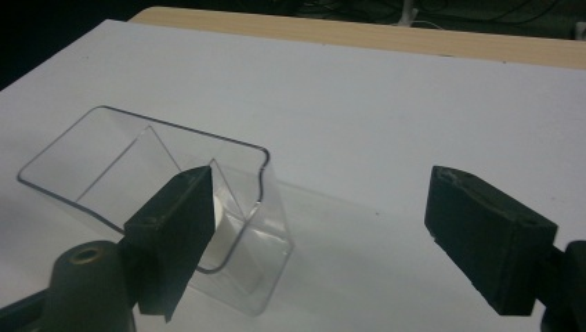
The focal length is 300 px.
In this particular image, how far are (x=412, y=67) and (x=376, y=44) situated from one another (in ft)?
0.28

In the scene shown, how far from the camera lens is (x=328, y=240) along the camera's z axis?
0.22 meters

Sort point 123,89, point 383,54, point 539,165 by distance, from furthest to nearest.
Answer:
point 123,89 → point 383,54 → point 539,165

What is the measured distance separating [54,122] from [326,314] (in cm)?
38.7

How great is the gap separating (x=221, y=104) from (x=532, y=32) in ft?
5.24

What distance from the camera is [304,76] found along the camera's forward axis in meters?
0.35

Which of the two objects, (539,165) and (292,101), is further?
(292,101)

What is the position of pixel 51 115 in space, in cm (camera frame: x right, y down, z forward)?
(-30.3, -6.3, 37.5)

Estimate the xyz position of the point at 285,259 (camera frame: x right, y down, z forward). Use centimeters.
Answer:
(-0.5, 6.8, 21.7)

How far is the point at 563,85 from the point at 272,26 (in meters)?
0.37

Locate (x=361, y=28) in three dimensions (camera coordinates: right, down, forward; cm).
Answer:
(9.8, -19.6, 42.8)

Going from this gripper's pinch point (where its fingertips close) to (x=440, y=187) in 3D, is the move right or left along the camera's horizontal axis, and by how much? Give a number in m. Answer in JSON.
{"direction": "right", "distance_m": 0.036}

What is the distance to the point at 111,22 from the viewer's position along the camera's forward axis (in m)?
0.53

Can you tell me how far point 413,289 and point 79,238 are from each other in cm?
26.7

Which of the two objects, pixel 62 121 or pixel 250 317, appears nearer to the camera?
pixel 250 317

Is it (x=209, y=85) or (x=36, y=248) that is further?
(x=209, y=85)

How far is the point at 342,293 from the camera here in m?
0.20

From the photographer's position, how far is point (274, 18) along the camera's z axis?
0.48 metres

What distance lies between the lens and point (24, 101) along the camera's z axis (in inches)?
15.86

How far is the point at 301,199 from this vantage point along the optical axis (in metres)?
0.25

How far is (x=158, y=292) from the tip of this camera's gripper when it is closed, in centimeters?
6.3

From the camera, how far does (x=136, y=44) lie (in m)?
0.47

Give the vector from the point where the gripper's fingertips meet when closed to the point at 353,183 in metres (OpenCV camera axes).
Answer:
(0.042, 0.008, 0.139)

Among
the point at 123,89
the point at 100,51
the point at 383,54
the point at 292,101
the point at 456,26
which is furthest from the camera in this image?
the point at 456,26

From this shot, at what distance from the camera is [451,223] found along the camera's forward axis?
0.283 feet

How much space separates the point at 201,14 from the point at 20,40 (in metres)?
0.52

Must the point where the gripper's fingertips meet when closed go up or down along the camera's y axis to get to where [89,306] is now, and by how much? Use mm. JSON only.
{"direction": "down", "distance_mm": 16}
